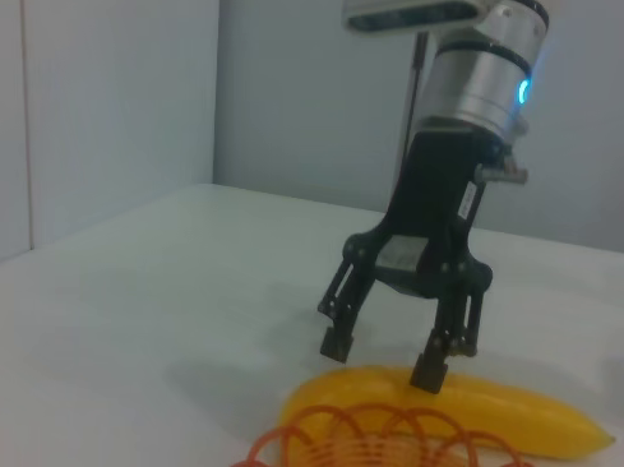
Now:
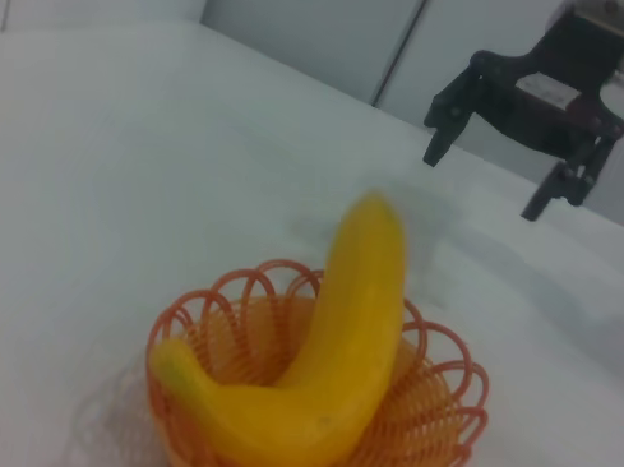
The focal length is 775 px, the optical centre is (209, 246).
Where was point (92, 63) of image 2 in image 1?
[117, 253]
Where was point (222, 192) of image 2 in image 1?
[259, 343]
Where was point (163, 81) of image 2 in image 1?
[185, 250]
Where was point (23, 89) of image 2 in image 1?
[57, 299]
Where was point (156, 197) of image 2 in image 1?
[196, 367]
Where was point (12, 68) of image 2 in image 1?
[44, 281]
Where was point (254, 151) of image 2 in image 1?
[283, 293]
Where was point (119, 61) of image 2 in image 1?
[141, 244]
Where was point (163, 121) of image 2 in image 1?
[191, 290]
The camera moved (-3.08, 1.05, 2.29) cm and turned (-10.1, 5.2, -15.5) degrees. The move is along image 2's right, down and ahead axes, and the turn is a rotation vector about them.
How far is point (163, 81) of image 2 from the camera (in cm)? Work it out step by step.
Same point in image 1: (185, 250)
Lens distortion: small
Without the rotation = (185, 250) rotated by (10.1, -5.2, 15.5) degrees = (132, 97)
Shift in x = 132 - 163 = -31 px
Pixels from centre = 132 - 209 = -77 px
Depth = (focal length · move right - pixels from centre · move ahead) / shift = (775 · (-3.08) - (-77) · 2.29) / (-31) = (-2387 - (-176.33)) / (-31) = -2210.67 / (-31) = 71.3 cm
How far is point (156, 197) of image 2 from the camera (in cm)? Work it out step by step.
Same point in image 1: (196, 367)
Lens distortion: small
Without the rotation = (196, 367) rotated by (10.1, -5.2, 15.5) degrees = (113, 214)
Shift in x = 113 - 156 = -43 px
Pixels from centre = 113 - 209 = -96 px
Depth = (focal length · move right - pixels from centre · move ahead) / shift = (775 · (-3.08) - (-96) · 2.29) / (-43) = (-2387 - (-219.84)) / (-43) = -2167.16 / (-43) = 50.4 cm
